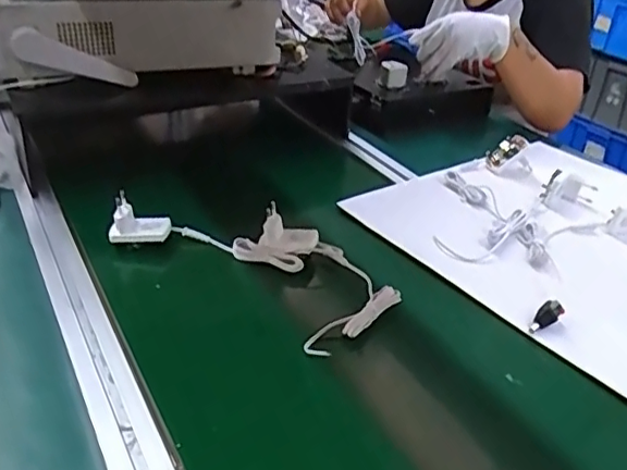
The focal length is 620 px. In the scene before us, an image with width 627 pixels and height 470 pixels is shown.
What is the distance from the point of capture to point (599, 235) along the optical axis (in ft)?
2.452

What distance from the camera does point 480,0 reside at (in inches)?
49.17

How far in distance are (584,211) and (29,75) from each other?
0.736m

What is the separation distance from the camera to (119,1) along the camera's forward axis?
29.01 inches

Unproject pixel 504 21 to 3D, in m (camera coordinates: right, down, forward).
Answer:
(0.298, -0.334, 0.961)

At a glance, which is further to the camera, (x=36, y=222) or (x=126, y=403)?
(x=36, y=222)

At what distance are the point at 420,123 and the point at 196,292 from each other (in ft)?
1.786

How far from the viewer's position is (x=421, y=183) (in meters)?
0.826

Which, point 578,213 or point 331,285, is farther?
point 578,213

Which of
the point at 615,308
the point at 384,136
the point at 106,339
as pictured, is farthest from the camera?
the point at 384,136

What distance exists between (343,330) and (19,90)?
0.513m

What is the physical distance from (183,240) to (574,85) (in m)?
0.757

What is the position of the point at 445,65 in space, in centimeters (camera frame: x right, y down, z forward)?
(22.0, -28.1, 102.3)

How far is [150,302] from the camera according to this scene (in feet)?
2.101

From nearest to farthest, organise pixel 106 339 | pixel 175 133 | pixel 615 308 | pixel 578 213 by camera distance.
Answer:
pixel 106 339 < pixel 615 308 < pixel 578 213 < pixel 175 133

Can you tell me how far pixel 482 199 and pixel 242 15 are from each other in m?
0.410

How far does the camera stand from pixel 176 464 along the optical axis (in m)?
0.432

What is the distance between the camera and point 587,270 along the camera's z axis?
67.3 centimetres

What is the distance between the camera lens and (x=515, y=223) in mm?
718

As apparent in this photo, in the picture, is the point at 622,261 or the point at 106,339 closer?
the point at 106,339

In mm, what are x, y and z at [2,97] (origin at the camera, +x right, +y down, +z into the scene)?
(-429, -190, 850)

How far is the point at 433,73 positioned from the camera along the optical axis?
41.16 inches

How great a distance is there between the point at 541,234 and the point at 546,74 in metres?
0.443
